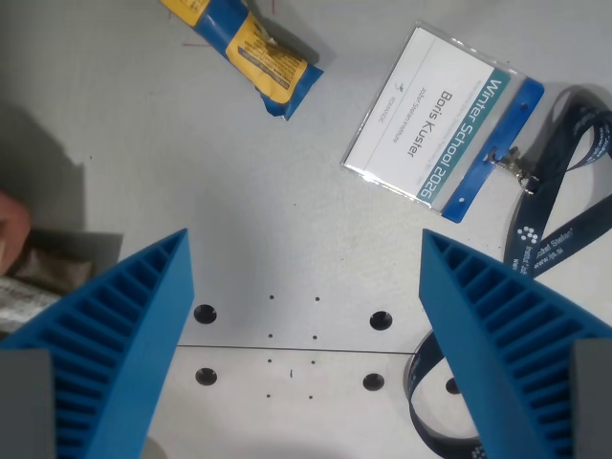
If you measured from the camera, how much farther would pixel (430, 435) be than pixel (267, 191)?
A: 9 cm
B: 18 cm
A

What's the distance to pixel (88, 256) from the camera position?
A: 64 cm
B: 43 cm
B

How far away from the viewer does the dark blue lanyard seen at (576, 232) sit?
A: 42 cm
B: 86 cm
A

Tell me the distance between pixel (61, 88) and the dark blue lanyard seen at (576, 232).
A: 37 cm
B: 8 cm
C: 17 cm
A

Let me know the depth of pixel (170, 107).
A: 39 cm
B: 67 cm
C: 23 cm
A

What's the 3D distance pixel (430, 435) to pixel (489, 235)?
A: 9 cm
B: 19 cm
B

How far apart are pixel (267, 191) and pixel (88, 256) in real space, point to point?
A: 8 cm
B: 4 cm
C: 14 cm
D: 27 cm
C

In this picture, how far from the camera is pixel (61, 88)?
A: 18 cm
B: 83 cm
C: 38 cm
C

